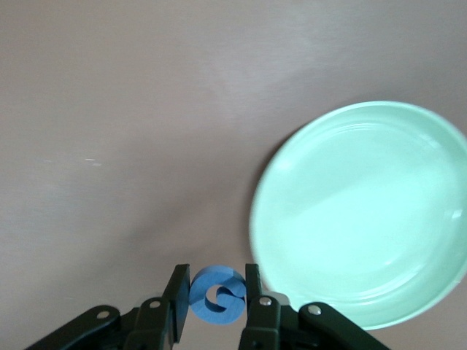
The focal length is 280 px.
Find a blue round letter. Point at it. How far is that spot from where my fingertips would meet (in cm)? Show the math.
Where the fingertips would meet: pixel (216, 278), depth ≈ 16.4 cm
Blue round letter: pixel (217, 294), depth ≈ 15.0 cm
Ahead = object depth - fingertip depth = 15.0 - 16.4 = -1.4 cm
Right of the fingertips ≈ 0.1 cm
Down from the fingertips ≈ 0.3 cm
Straight-line distance = √(ahead² + right² + down²) = √((-1.4)² + 0.1² + 0.3²) = 1.4 cm
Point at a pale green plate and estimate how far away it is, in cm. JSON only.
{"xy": [365, 211], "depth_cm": 25.4}
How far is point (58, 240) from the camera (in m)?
0.249
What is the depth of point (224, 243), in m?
0.257
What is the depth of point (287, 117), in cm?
23.9
